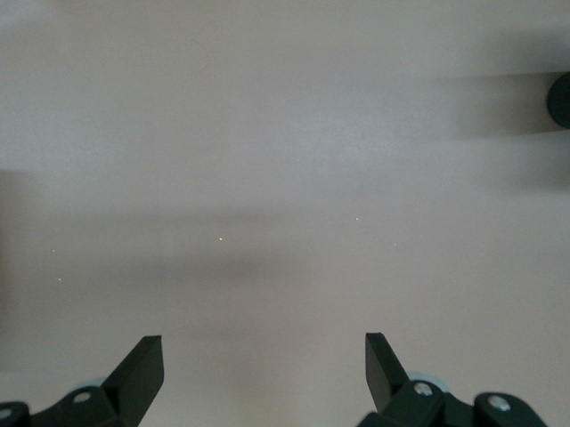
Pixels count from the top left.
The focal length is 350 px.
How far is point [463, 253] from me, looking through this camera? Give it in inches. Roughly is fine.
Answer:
From the lens, point [463, 253] is about 24 inches away.
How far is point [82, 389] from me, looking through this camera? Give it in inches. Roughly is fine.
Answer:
From the lens, point [82, 389] is about 4 inches away.
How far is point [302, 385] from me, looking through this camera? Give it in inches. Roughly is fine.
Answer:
From the lens, point [302, 385] is about 26 inches away.
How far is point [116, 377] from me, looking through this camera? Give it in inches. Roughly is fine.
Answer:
From the lens, point [116, 377] is about 5 inches away.
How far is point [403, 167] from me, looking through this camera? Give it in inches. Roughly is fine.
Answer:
From the lens, point [403, 167] is about 23 inches away.
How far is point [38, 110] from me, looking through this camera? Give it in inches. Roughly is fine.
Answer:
From the lens, point [38, 110] is about 23 inches away.
